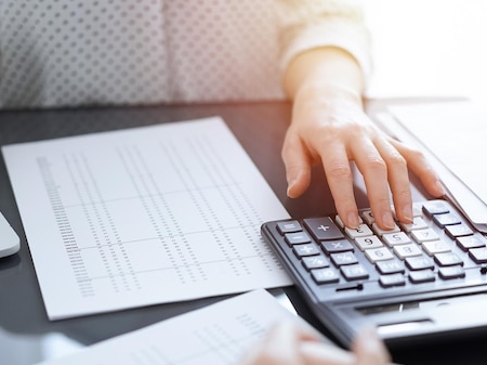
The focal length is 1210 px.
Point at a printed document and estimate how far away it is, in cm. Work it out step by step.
Location: (143, 216)
Opposite edges: (20, 211), (288, 216)
Apparent size = √((288 − 20)² + (216 − 211)²) = 268 px
Physical size ≈ 21.6 cm
Depth = focal length × physical size / apparent size = 1210 × 21.6 / 268 = 97.5 cm
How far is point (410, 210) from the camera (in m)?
0.934
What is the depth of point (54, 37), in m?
1.193
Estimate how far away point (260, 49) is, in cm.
124.8
